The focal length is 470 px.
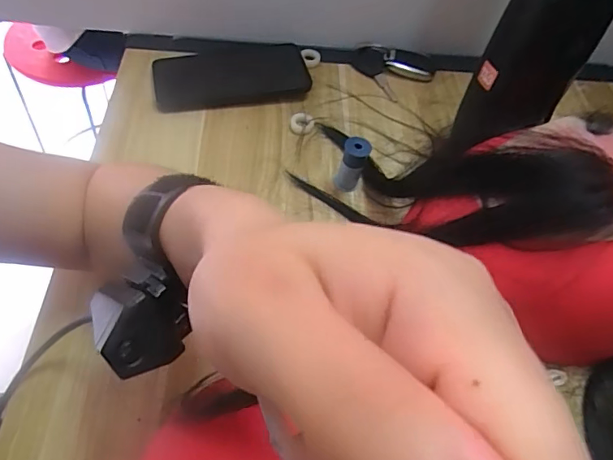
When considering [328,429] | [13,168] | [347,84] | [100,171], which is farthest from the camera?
[347,84]

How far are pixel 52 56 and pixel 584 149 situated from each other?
95.7 cm

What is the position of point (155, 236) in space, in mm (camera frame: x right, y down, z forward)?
(-72, 3, 214)

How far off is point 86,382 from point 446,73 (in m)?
0.470

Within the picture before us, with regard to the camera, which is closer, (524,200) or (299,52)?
(524,200)

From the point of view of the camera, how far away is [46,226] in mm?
273

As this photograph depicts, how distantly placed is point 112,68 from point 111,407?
75.7 centimetres

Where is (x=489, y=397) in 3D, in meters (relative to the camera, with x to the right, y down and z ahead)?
(0.027, 0.025, 0.079)

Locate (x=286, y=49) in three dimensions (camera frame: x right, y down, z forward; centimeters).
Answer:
(-2.5, -20.2, 51.0)

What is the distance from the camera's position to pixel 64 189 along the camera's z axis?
276mm

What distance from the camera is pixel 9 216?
0.849 ft

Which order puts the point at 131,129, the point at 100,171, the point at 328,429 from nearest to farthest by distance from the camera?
the point at 328,429
the point at 100,171
the point at 131,129

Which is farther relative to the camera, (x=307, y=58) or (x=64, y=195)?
(x=307, y=58)

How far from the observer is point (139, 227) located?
0.724 ft

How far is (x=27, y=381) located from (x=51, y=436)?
0.040 m

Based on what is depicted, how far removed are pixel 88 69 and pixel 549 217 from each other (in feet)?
2.921

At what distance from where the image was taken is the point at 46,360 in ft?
1.027

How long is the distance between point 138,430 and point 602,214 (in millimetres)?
312

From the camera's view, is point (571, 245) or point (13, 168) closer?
point (13, 168)

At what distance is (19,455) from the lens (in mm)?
280

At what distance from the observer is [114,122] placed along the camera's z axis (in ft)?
1.528

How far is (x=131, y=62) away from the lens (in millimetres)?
490

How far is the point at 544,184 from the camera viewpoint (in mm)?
306
